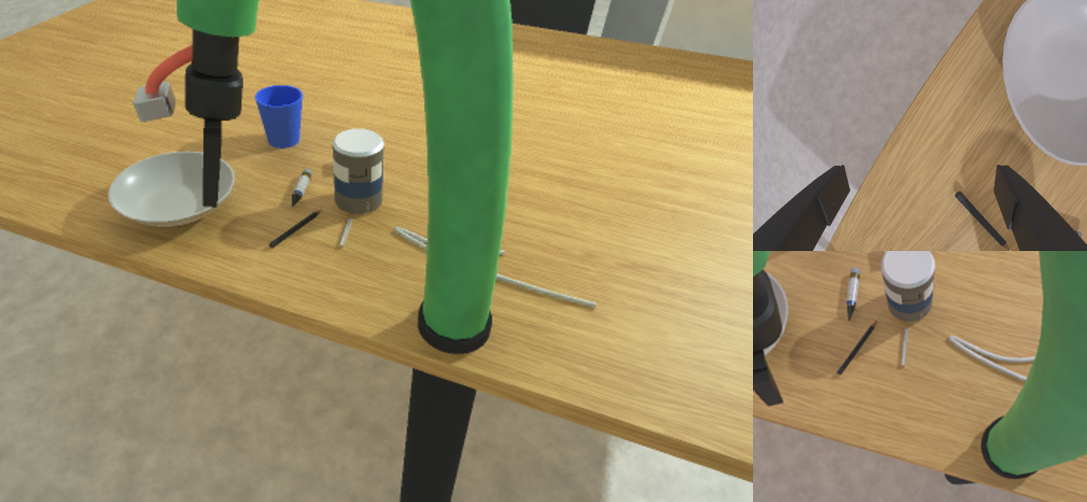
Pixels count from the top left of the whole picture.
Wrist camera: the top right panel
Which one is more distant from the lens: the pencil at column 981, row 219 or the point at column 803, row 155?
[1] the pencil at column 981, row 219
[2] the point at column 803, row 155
[2]
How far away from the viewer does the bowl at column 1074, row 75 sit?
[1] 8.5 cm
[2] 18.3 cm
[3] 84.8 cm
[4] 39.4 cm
[2]
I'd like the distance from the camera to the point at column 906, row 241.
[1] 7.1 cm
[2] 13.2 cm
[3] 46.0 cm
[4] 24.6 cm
[4]
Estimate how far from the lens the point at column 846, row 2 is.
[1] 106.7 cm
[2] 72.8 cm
[1]
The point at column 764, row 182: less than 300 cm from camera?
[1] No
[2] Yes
[2]
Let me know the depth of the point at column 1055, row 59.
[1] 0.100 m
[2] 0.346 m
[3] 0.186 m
[3]
